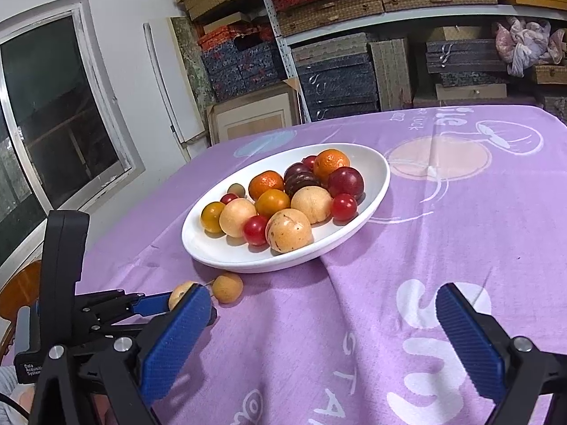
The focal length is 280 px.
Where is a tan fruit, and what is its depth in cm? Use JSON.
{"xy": [228, 287], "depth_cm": 22.2}
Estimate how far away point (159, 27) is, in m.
1.15
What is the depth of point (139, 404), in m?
0.04
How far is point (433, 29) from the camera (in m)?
1.03
